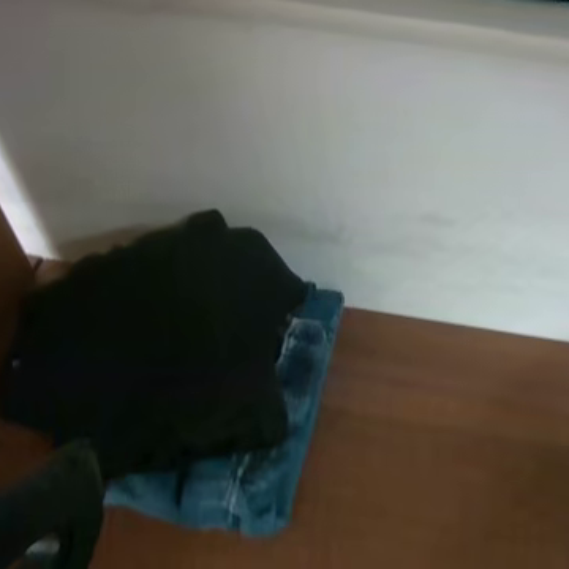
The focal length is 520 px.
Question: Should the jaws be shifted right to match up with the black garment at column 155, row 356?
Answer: no

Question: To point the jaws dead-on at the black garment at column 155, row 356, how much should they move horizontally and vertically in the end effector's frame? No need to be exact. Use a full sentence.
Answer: The alignment correction needed for the black garment at column 155, row 356 in the gripper's frame is 7 in to the left and 7 in down.

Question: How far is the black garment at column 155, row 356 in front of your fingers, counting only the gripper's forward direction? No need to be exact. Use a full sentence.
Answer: Along the tool axis, the black garment at column 155, row 356 sits beyond the tool tip by 12 in.

